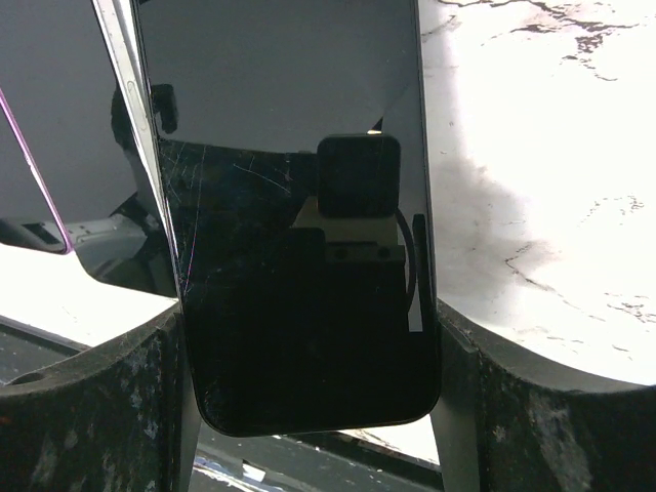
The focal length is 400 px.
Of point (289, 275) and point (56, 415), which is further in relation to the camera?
point (289, 275)

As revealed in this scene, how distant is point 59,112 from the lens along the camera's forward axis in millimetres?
161

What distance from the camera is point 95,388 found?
71 mm

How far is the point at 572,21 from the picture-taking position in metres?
0.10

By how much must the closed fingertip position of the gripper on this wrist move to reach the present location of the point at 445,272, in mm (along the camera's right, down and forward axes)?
(46, -11, -6)

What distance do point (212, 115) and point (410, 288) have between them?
6.4 cm

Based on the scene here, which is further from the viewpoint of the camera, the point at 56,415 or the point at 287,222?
the point at 287,222

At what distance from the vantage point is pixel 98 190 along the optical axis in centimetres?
17.6

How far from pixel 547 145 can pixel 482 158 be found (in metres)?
0.02

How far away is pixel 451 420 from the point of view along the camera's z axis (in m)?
0.10

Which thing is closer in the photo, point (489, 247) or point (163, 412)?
point (163, 412)

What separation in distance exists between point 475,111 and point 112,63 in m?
0.12

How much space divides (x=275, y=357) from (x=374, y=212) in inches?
1.80

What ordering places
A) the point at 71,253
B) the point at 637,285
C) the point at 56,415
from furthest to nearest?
1. the point at 71,253
2. the point at 637,285
3. the point at 56,415

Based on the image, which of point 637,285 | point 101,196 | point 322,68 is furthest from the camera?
point 101,196

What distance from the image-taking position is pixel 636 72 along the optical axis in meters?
0.10

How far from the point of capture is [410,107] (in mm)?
93

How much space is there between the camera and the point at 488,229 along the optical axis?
0.426ft

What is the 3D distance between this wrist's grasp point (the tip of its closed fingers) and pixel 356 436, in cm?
10.1

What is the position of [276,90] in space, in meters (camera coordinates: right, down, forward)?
(-0.013, -0.036, 0.092)

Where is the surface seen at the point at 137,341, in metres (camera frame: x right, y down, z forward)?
(-0.046, 0.022, 0.094)

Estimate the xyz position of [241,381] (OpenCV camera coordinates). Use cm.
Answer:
(-2.4, 3.6, 10.8)

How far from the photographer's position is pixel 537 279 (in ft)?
0.43

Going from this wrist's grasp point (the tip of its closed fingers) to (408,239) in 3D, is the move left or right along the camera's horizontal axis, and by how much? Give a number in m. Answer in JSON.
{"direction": "right", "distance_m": 0.025}

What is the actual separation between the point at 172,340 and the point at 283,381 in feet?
0.10

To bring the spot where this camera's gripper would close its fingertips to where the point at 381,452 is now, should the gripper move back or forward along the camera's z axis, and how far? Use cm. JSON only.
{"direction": "forward", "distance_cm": 6.4}

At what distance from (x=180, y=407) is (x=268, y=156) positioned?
71 mm
